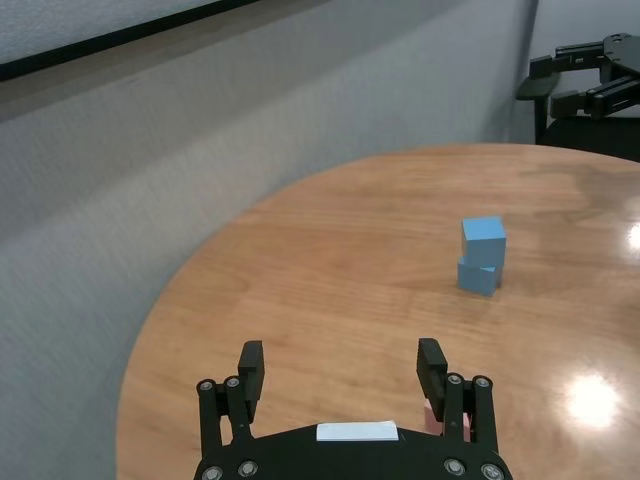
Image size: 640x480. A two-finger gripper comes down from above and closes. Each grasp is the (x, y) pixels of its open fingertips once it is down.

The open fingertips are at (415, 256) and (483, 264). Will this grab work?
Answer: No

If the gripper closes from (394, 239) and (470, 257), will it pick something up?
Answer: No

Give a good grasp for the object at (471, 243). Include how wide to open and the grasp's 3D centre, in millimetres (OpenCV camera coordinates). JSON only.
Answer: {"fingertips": [[447, 253], [518, 261]], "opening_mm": 57, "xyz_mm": [142, 12, 334]}

